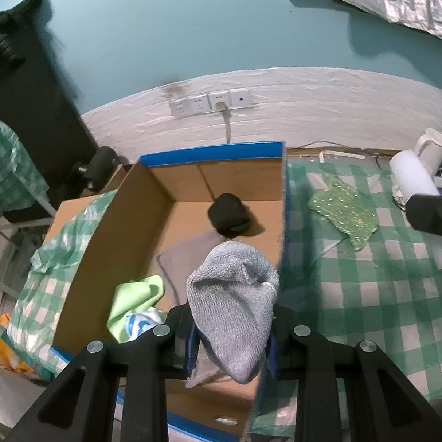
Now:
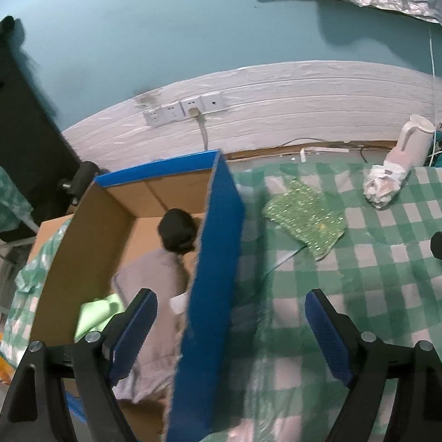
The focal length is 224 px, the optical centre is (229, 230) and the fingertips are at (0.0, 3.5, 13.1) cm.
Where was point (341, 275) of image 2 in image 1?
[375, 265]
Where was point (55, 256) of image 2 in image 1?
[93, 235]
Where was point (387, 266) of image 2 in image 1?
[411, 261]
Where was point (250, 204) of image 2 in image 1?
[294, 197]
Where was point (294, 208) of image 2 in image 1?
[336, 203]
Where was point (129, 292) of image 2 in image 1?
[176, 273]
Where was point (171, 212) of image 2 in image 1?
[224, 196]
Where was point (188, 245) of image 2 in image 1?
[240, 228]
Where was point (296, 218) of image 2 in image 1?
[338, 211]
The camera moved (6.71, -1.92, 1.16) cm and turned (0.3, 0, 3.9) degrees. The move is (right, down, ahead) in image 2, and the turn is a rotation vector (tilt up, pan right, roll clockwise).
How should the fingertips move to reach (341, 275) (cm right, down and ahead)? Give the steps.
Same point in image 1: (375, 265)
Lens distortion: too large to triangulate
Depth ≈ 25.2 cm
Right of the camera ≈ 14.0 cm
Down from the camera ≈ 5.6 cm
From the fingertips = (right, down, depth) - fingertips = (14.0, 5.6, 25.2) - (0.0, 3.5, 13.1) = (14.0, 2.1, 12.1) cm
Would the fingertips close on that exact spot? no
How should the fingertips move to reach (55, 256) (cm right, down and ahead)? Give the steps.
Same point in image 1: (93, 235)
Lens distortion: too large to triangulate
Depth ≈ 23.7 cm
Right of the camera ≈ -23.8 cm
Down from the camera ≈ 3.6 cm
From the fingertips = (right, down, depth) - fingertips = (-23.8, 3.6, 23.7) - (0.0, 3.5, 13.1) = (-23.8, 0.1, 10.6) cm
Would the fingertips close on that exact spot? no
